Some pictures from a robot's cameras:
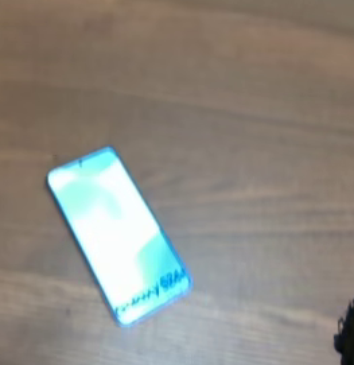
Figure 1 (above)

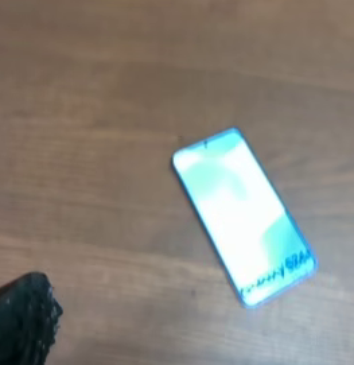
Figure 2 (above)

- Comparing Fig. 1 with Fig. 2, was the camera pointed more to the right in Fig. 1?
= yes
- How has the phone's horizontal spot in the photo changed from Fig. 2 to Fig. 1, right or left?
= left
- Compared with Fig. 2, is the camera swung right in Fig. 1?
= yes
